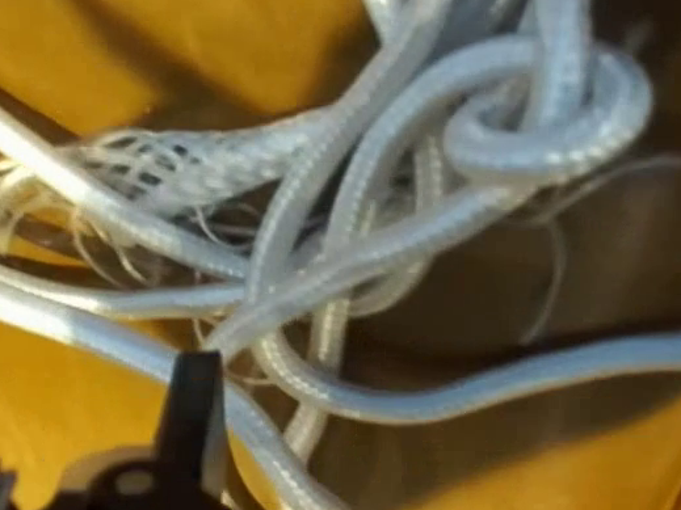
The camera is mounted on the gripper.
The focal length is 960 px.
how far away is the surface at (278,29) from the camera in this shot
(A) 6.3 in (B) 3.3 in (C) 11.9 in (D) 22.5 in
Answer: (A) 6.3 in
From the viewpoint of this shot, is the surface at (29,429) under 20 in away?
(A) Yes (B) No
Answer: (A) Yes
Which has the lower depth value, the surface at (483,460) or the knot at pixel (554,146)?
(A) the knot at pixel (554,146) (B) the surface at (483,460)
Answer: (A) the knot at pixel (554,146)
